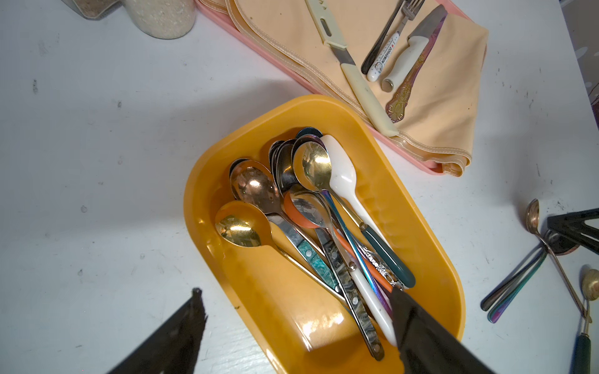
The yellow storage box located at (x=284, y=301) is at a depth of 20.9 cm.
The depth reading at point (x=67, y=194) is 17.8 cm.
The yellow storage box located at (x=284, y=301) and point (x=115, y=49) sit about 28.7 cm from each other.
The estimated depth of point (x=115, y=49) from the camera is 20.5 cm.
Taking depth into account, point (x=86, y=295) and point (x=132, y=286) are 3.2 cm apart.
